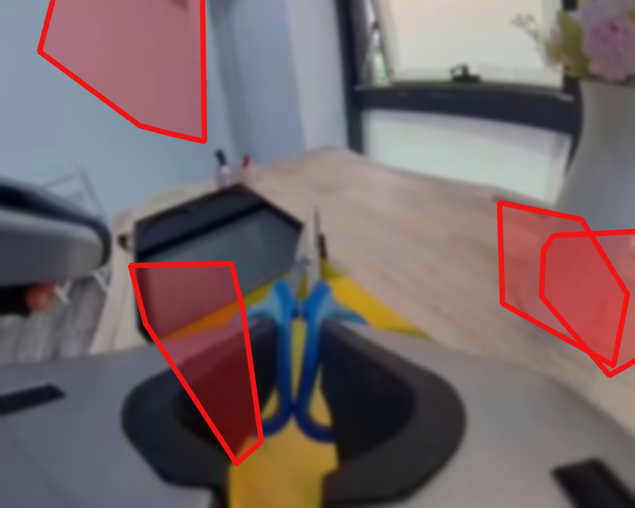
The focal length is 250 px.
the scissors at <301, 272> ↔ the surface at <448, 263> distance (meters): 0.264
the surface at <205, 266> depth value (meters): 0.280
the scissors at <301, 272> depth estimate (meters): 0.146
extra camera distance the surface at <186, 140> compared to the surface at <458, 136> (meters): 0.785
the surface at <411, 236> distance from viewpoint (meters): 0.385
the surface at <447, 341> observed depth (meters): 0.242
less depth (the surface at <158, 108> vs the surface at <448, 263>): surface at <448, 263>
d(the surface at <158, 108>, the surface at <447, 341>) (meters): 1.976
